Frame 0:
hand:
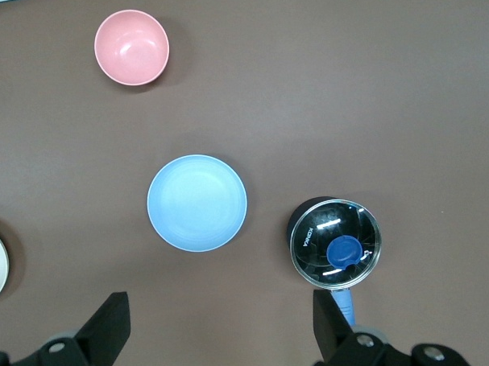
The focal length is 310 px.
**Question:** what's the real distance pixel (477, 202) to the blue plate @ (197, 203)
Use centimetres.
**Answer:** 59.6

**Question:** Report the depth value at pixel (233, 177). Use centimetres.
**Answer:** 63.1

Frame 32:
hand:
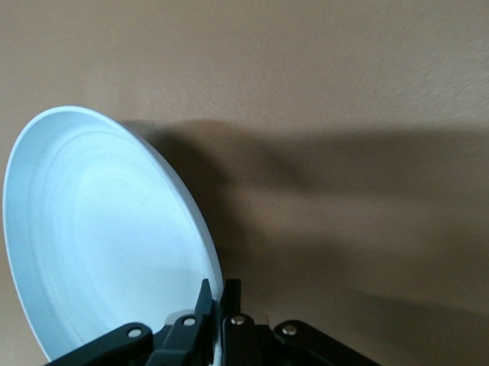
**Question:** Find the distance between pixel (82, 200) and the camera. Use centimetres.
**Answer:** 21.7

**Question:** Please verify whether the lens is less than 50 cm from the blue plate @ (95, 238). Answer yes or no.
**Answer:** yes

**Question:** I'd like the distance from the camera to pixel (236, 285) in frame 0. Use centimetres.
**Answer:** 66.8

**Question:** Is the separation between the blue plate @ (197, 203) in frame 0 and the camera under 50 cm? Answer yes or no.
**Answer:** no

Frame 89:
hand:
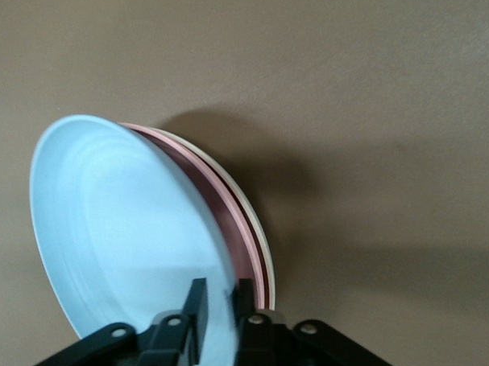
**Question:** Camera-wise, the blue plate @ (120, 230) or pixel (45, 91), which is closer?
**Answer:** blue plate @ (120, 230)

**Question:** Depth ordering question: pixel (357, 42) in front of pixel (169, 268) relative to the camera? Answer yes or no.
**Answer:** yes

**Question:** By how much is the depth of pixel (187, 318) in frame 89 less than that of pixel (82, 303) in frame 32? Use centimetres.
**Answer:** 11.4

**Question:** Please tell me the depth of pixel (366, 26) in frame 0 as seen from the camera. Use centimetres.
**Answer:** 62.5

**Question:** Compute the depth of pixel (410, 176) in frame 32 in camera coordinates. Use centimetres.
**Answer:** 13.8

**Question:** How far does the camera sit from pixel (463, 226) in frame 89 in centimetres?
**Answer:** 15.1

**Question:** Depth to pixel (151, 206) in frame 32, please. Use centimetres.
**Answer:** 18.9

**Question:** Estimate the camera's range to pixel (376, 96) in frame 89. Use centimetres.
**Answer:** 15.9

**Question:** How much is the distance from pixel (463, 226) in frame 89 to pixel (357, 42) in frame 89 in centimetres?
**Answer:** 10.6

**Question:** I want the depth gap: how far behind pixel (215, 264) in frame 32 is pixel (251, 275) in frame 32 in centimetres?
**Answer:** 4.6

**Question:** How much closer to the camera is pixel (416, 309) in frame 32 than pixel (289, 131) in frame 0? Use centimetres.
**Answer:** 49.8

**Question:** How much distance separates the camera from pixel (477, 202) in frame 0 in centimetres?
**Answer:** 66.2

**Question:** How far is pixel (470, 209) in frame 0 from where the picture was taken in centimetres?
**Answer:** 66.4

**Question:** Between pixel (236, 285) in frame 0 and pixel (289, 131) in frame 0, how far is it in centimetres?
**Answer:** 34.6

